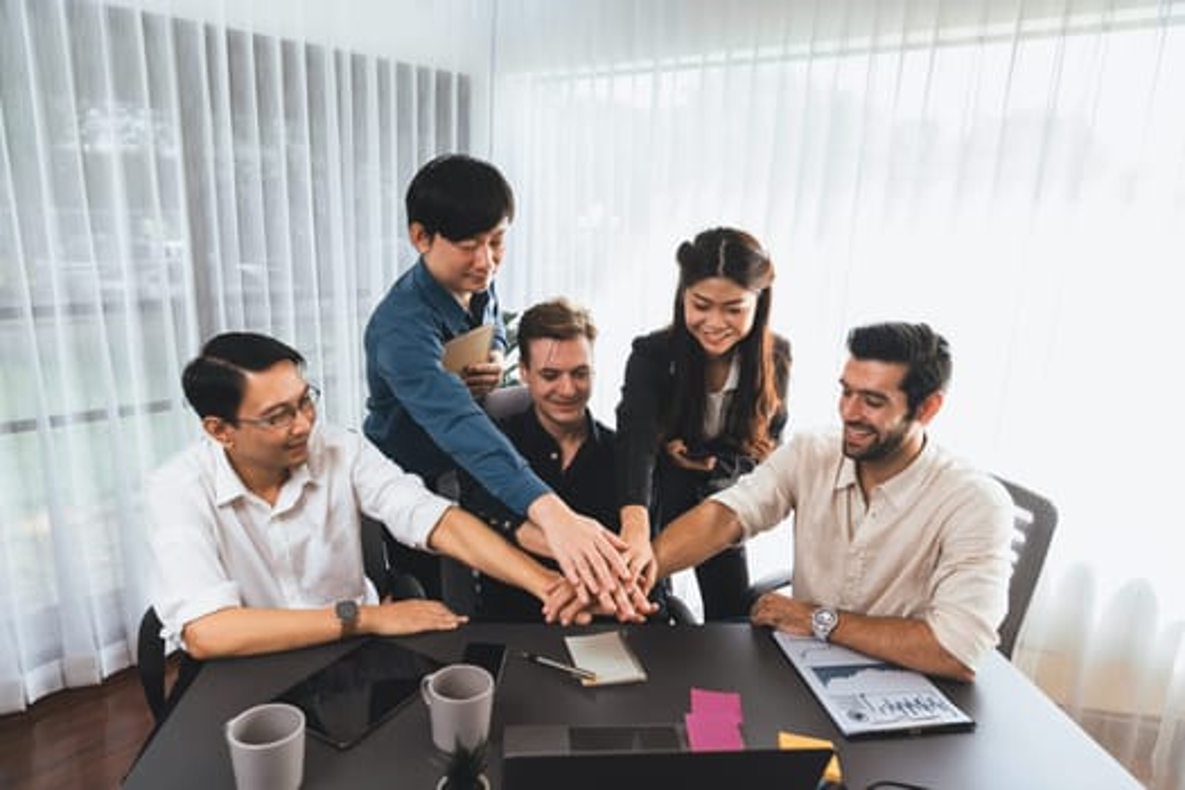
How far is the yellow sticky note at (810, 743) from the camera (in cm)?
113.1
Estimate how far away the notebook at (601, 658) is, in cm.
132.2
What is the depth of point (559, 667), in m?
1.29
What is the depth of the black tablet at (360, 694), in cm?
121.7
